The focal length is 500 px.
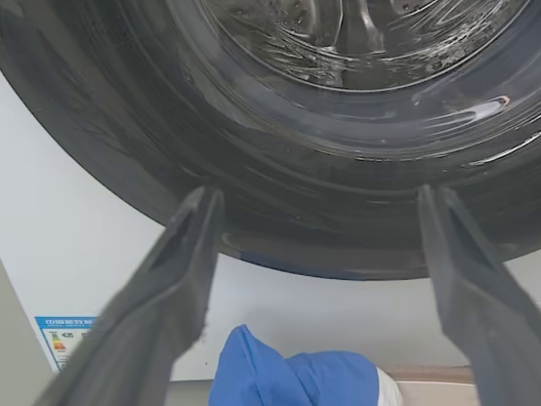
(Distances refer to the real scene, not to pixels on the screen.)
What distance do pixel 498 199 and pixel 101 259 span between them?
32.6cm

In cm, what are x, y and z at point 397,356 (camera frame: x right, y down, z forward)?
(13.7, 16.7, 54.7)

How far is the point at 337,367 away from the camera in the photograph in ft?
1.372

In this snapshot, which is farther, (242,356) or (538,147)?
(242,356)

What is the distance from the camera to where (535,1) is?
13.50 inches

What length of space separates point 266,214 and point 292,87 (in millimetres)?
97

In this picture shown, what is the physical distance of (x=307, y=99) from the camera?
379 mm

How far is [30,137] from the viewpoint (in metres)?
0.371

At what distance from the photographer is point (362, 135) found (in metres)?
0.378

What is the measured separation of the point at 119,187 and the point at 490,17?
29.8 centimetres

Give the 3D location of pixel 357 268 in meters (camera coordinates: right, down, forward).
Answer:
(0.067, 0.051, 0.392)

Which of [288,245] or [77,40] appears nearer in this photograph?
[77,40]

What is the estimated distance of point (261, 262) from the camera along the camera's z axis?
15.54 inches

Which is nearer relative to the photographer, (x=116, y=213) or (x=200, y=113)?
(x=200, y=113)

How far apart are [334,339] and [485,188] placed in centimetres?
24.6

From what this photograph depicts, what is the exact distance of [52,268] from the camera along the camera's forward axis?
1.500ft

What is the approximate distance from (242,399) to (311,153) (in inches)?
7.71

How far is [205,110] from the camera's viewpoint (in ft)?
1.133

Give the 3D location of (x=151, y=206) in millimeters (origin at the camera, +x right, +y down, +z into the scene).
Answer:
(-82, 2, 365)

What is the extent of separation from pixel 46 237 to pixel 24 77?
0.562 feet

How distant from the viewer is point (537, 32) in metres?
0.346
